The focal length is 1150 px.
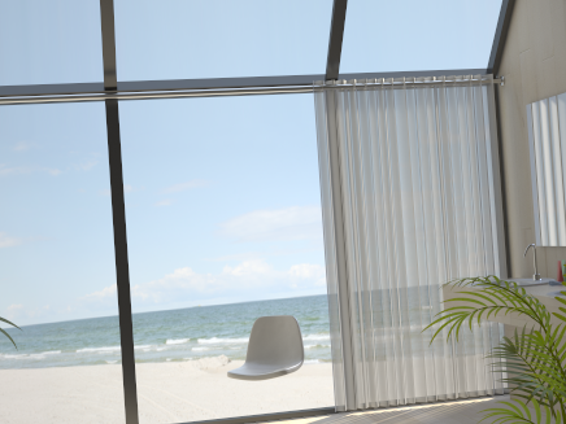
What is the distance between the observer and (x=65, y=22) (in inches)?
677

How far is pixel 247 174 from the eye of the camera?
17.5 meters

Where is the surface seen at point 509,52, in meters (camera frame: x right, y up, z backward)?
(1.45, 1.02, -7.24)

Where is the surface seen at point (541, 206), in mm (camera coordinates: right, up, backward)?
(1556, 31, -6808)

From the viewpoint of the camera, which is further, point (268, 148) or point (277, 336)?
point (268, 148)

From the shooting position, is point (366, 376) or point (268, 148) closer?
point (366, 376)

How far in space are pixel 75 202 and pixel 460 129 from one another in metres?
10.7

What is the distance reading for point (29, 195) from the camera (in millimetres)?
17002

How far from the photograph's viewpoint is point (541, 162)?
676cm

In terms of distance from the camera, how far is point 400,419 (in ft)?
22.6

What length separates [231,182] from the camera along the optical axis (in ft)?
57.3

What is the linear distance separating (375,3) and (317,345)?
5294 millimetres

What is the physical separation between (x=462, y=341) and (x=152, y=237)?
415 inches

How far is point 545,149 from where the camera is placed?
6.69m

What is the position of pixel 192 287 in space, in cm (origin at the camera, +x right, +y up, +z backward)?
(-134, -113, -1740)

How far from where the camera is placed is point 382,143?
7.28 m

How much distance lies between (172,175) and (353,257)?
412 inches

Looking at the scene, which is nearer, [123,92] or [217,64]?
[123,92]

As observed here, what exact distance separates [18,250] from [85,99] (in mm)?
10382

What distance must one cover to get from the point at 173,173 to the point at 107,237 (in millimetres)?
1364

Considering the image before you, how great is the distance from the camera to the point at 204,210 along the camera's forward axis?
17445mm
